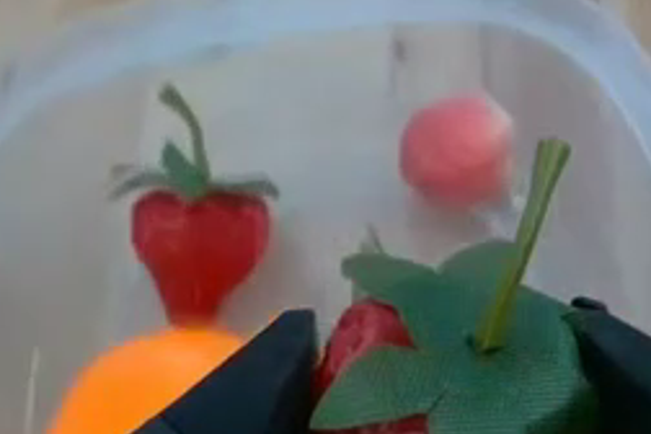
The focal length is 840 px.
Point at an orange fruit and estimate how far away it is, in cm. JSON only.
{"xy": [148, 370], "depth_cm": 15.2}
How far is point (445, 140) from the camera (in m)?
0.194
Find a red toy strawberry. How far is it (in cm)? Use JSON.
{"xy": [450, 419], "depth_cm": 8.0}
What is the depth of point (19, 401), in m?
0.204
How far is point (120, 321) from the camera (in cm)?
21.1
